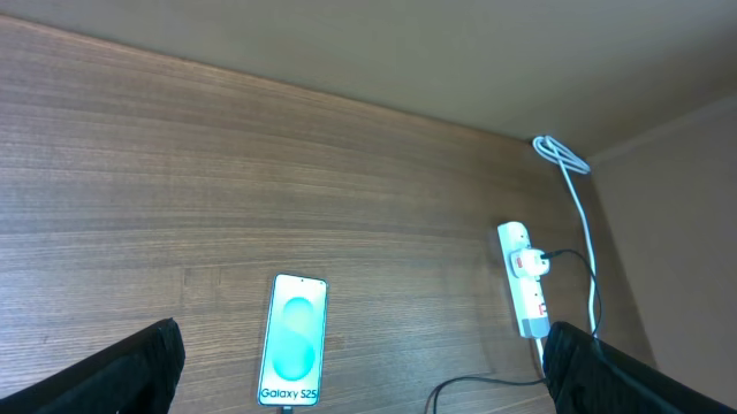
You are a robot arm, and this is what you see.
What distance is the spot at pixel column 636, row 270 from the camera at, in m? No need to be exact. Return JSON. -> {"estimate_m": 0.86}
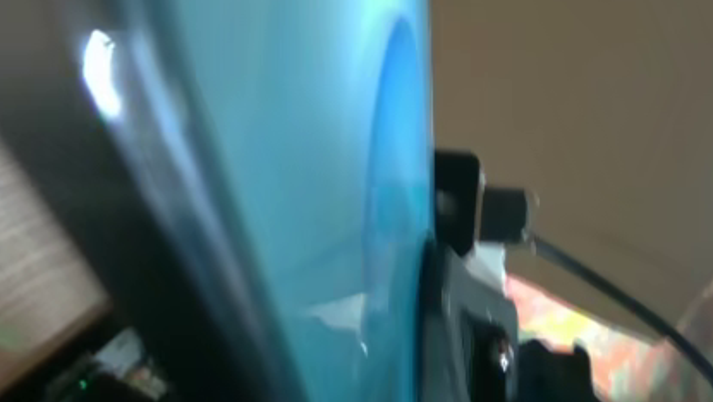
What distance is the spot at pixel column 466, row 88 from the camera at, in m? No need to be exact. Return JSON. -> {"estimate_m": 0.80}
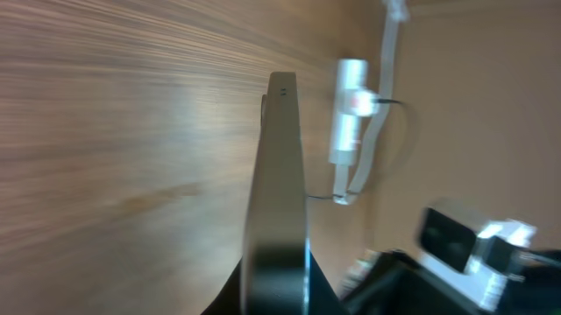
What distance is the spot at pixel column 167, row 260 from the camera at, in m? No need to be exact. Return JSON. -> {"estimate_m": 0.26}
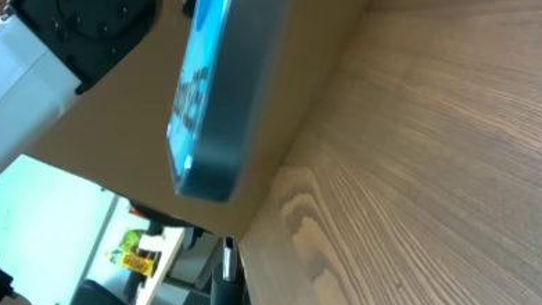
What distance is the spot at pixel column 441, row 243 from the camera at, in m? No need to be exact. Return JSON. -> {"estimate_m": 0.42}
